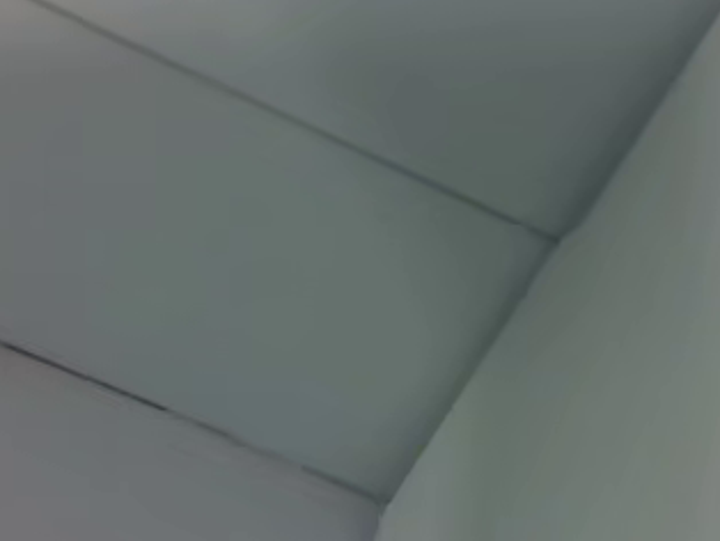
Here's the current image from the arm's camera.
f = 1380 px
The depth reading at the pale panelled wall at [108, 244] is 1.21 m.
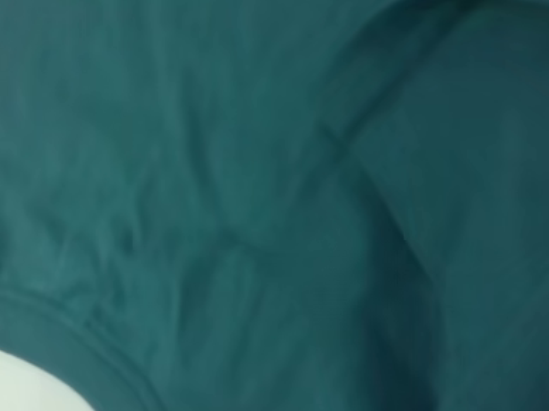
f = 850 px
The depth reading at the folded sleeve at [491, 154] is 0.24 m.
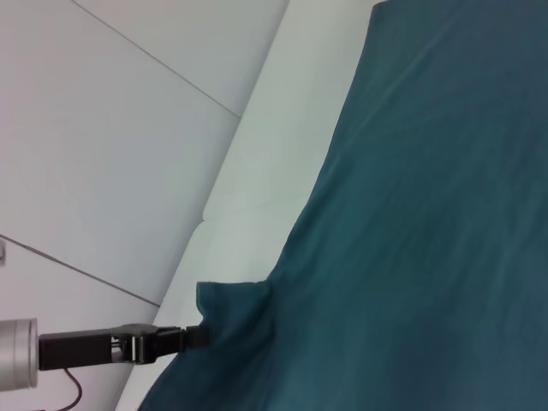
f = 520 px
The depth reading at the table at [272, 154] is 0.78 m.
